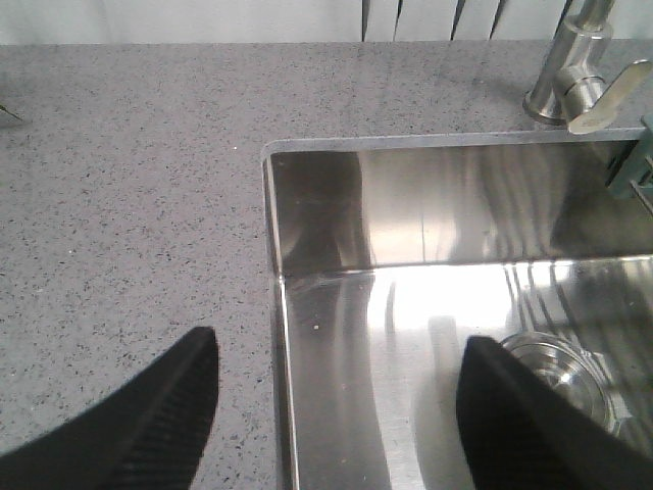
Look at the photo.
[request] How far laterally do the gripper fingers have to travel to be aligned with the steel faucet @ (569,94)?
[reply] 0.232 m to the right
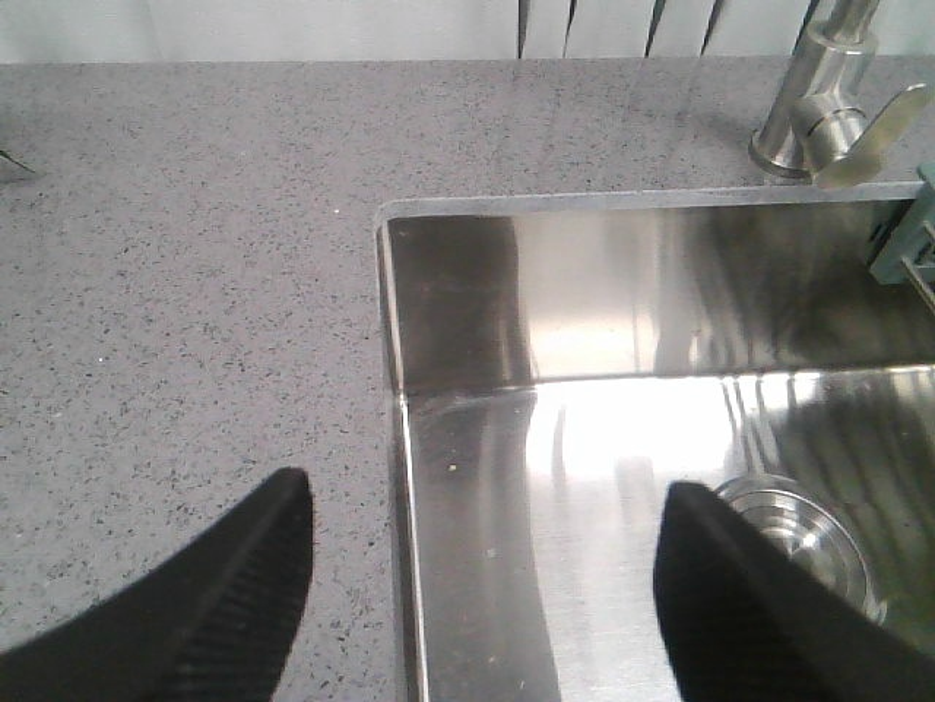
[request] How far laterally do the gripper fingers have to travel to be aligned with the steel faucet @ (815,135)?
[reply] 0.231 m to the right
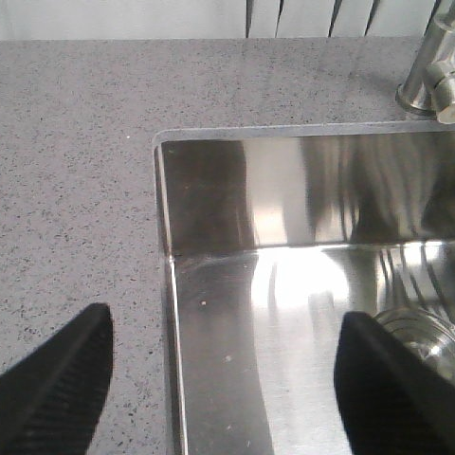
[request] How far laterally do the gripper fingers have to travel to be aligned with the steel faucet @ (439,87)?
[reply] 0.231 m to the right
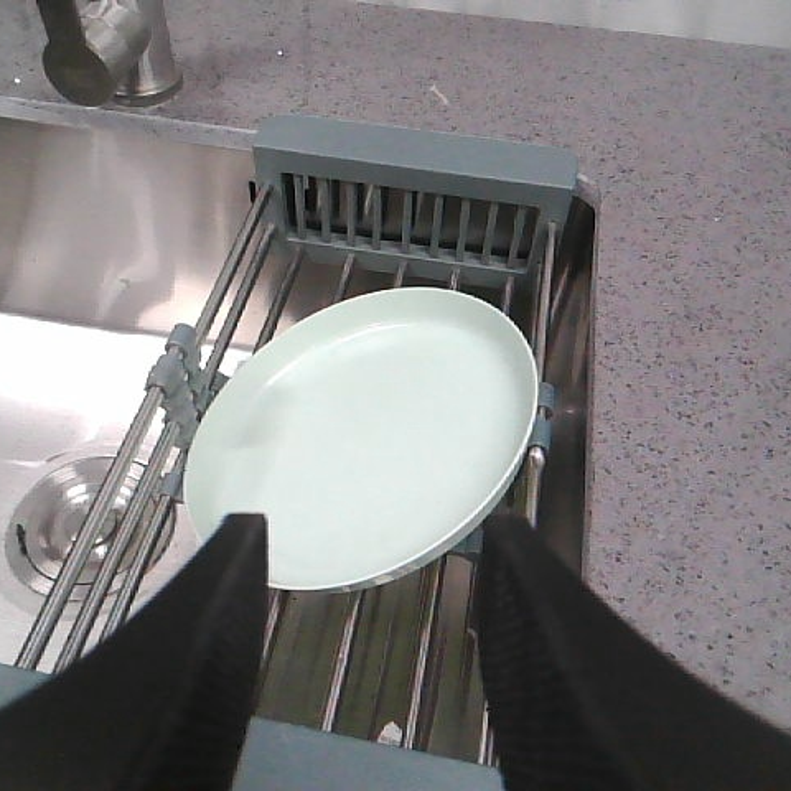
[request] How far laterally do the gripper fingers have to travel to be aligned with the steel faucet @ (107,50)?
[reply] 0.140 m to the left
